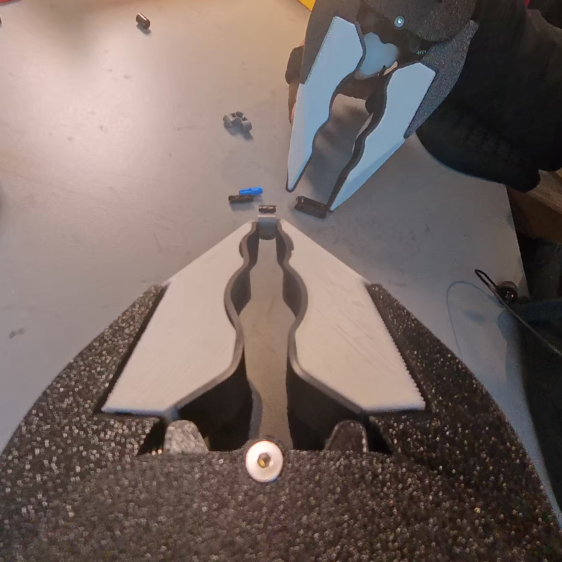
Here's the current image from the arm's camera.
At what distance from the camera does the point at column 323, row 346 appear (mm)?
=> About 79 mm.
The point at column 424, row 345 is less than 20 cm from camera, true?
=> Yes.
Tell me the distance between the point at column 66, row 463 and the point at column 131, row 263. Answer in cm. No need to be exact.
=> They're about 12 cm apart.
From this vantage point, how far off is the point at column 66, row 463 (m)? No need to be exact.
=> 0.06 m.
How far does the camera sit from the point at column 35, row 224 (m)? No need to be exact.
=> It's about 0.15 m away.
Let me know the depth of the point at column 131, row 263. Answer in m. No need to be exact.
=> 0.17 m.
